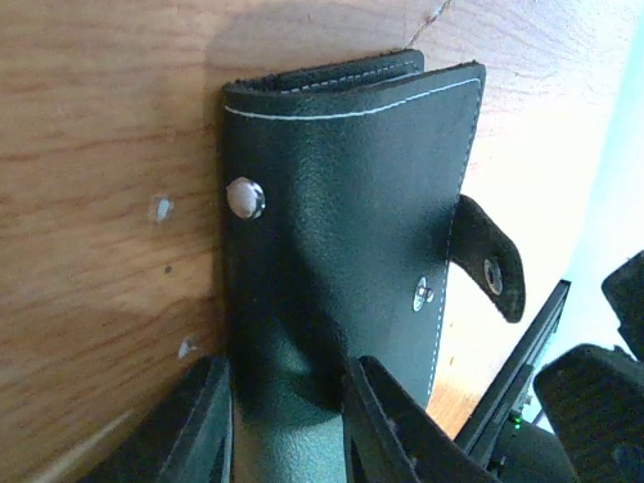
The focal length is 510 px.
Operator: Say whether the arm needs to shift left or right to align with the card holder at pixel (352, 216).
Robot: right
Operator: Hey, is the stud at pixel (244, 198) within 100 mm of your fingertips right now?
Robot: yes
